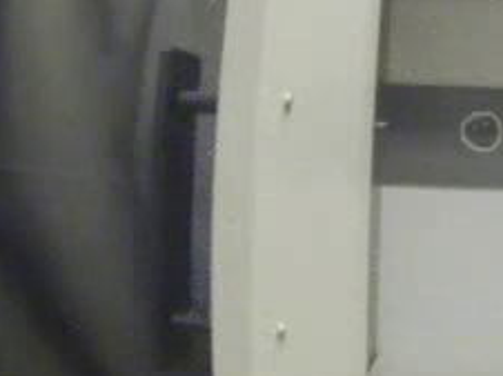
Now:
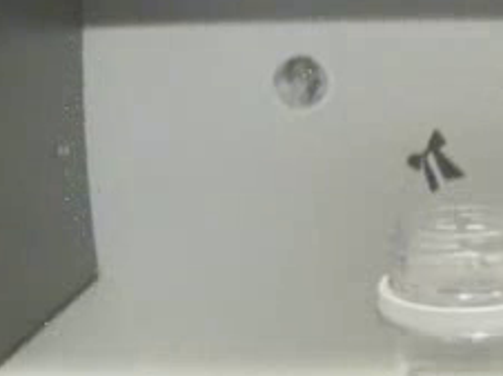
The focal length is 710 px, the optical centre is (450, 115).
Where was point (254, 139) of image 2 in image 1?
[499, 267]
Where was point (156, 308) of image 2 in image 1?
[429, 373]
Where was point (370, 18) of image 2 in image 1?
out of view
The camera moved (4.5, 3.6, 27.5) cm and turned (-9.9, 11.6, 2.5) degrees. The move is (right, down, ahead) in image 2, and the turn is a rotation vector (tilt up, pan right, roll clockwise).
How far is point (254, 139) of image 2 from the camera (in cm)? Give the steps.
Same point in image 1: (499, 267)
Lens distortion: too large to triangulate
Depth ~ 50.7 cm
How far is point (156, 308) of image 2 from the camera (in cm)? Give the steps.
Same point in image 1: (429, 373)
Lens distortion: too large to triangulate
Depth ~ 43.4 cm
